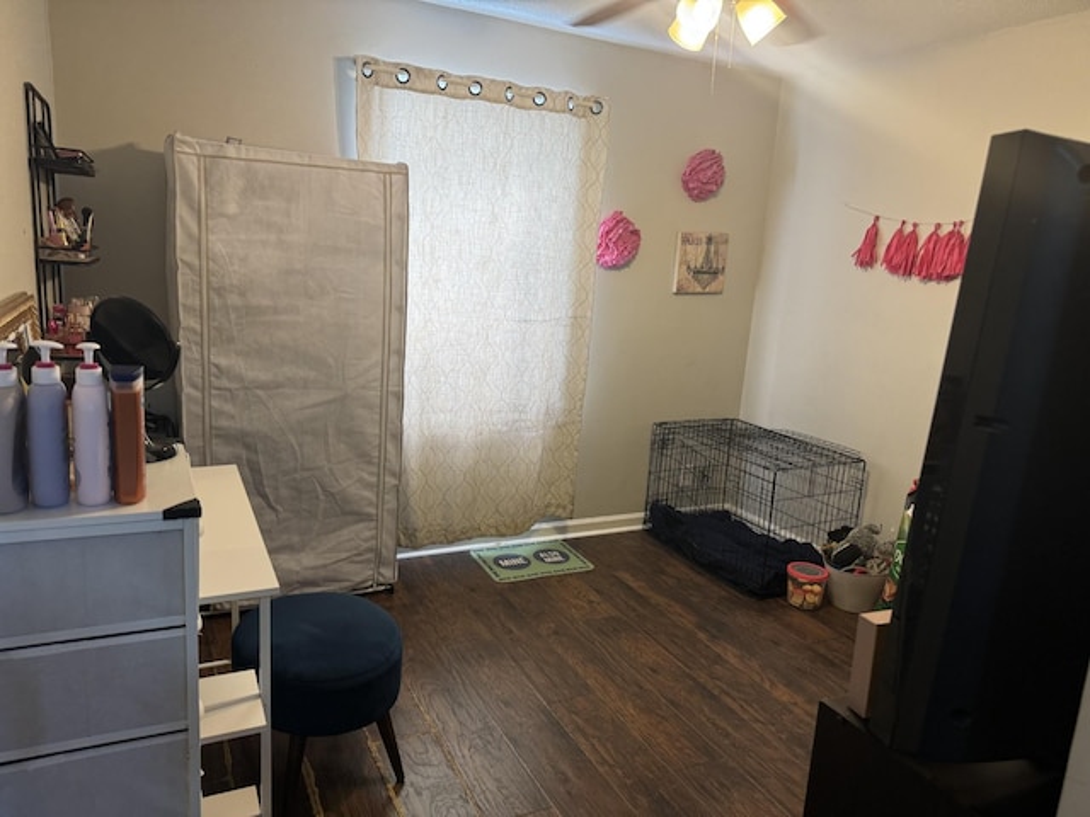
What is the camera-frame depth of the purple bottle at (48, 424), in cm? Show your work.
Edge pixels: (43, 340), (51, 509)
Physical size across the line of sight: about 27.7 cm
Size in pixels = sqrt((51 - 43)^2 + (509 - 340)^2) = 169 px
Focal length: about 770 px
Distance = focal length * physical size / size in pixels = 770 * 27.7 / 169 = 126.2 cm
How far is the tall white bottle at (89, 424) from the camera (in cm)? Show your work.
Edge pixels: (88, 342), (93, 506)
Physical size across the line of sight: about 27.4 cm
Size in pixels = sqrt((93 - 88)^2 + (506 - 342)^2) = 164 px
Distance = focal length * physical size / size in pixels = 770 * 27.4 / 164 = 128.6 cm
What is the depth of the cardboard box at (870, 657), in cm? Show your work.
Edge pixels: (877, 610), (859, 717)
Physical size across the line of sight: about 15.1 cm
Size in pixels = sqrt((877 - 859)^2 + (717 - 610)^2) = 109 px
Distance = focal length * physical size / size in pixels = 770 * 15.1 / 109 = 106.7 cm
